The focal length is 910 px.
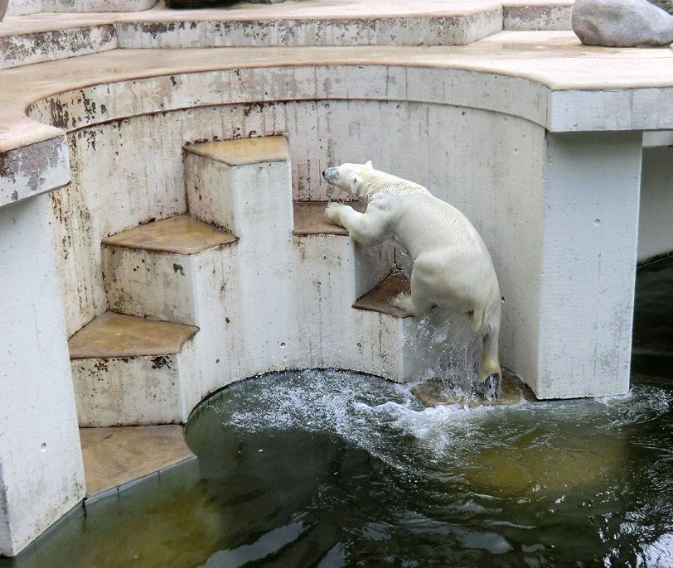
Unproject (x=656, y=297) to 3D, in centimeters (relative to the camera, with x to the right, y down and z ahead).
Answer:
(282, 12, 798)

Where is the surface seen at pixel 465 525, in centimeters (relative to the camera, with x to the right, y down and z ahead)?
(70, 131, 490)

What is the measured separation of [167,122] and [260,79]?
807 mm

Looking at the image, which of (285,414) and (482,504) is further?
(285,414)

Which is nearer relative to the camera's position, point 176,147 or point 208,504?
point 208,504

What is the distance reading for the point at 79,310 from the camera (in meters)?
6.18

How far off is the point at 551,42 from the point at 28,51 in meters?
4.52

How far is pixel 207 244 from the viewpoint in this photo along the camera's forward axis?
6.27m

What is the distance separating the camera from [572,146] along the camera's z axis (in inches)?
220

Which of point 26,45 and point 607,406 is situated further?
point 26,45

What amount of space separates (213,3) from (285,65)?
2891mm

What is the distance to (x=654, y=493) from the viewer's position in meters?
5.10

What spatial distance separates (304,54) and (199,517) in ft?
14.1

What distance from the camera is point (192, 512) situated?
5128 millimetres

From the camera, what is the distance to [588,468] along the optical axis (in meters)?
5.38

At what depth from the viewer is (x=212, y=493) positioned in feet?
17.4

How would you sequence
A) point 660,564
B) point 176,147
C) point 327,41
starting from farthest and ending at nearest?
point 327,41 → point 176,147 → point 660,564

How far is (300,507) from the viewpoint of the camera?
5146 mm

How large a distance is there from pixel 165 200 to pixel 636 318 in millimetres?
3970

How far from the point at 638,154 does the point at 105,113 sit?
3622mm

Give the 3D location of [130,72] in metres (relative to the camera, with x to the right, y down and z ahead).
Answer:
(-1.58, -1.63, 6.95)

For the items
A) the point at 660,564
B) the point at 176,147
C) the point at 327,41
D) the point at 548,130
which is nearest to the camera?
the point at 660,564

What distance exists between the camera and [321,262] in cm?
662
